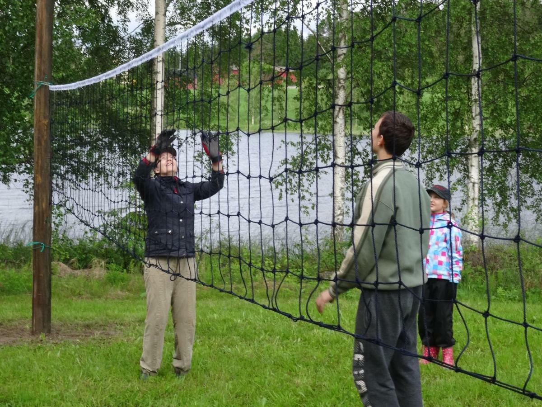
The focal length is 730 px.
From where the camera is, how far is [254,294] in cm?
939

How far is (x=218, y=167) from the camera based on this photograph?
5109 millimetres

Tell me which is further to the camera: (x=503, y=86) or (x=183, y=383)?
(x=503, y=86)

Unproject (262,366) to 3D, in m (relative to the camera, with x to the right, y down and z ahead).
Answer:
(-0.07, 1.22, 5.44)

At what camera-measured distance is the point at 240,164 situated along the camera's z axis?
2575 cm

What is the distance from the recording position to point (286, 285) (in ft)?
33.6

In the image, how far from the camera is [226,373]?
17.3ft

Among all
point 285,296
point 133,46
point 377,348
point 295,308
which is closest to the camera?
point 377,348

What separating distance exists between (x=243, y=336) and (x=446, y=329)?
6.61 feet

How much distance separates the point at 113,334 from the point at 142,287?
3493 millimetres

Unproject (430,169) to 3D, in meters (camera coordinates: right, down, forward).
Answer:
(3.23, -0.68, 14.78)

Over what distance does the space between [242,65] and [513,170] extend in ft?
20.5

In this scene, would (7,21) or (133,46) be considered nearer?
(7,21)

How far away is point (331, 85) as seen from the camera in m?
14.2

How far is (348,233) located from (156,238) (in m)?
8.24

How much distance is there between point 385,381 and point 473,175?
1027 cm

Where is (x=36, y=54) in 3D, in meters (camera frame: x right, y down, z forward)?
(-2.15, -1.36, 6.67)

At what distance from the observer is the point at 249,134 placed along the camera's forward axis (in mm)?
4496

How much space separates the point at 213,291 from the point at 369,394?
6.77 m

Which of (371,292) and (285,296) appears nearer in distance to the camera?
(371,292)

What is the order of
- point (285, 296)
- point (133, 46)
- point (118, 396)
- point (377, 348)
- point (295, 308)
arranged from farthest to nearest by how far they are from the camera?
point (133, 46) > point (285, 296) > point (295, 308) > point (118, 396) > point (377, 348)

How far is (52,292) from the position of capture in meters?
9.68

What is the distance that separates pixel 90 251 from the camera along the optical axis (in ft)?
43.2
